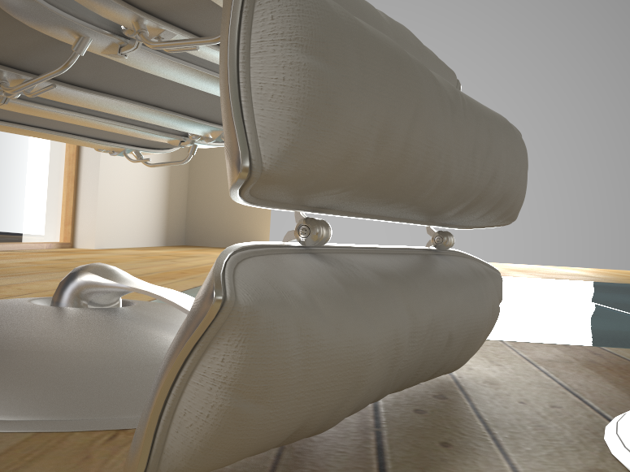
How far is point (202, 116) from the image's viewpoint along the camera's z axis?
2.74ft

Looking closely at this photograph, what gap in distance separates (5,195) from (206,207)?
2.90 m

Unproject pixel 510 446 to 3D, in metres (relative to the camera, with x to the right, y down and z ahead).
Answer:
(0.15, 0.16, 0.55)

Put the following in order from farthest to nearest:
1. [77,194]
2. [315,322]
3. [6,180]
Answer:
[77,194], [6,180], [315,322]

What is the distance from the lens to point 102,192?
4.26m

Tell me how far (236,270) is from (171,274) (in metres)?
1.97

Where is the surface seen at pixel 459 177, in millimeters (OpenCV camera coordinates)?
(118, -48, 585)

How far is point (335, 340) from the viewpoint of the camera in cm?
44

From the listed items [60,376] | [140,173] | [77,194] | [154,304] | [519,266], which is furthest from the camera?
[519,266]

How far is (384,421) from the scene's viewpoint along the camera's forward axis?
61 centimetres

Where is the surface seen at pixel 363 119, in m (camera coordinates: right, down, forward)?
(0.03, -0.07, 0.41)

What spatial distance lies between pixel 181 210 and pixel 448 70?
5449 millimetres

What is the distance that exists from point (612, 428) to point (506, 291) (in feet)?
6.07

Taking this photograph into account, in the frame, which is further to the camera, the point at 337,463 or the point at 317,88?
the point at 337,463

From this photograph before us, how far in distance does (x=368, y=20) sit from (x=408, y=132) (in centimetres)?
23

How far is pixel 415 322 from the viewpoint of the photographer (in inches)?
22.5

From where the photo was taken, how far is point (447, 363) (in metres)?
0.68

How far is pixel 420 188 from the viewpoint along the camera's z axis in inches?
20.9

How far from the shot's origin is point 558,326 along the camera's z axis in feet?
4.60

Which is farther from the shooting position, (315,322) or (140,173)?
(140,173)

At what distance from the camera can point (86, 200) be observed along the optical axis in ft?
13.8

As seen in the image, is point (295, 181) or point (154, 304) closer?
point (295, 181)

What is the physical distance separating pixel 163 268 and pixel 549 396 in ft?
6.80
